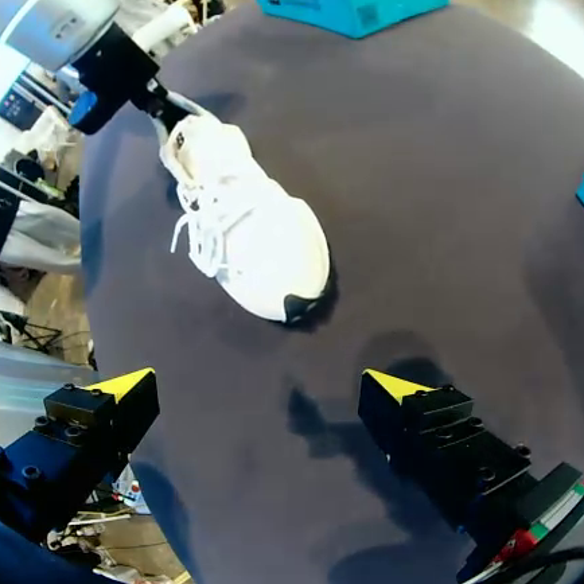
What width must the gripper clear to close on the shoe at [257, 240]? Side to side, the width of the shoe at [257, 240] is about 9.8 cm.
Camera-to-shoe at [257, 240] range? From the lens, the shoe at [257, 240] is about 21.8 cm away.
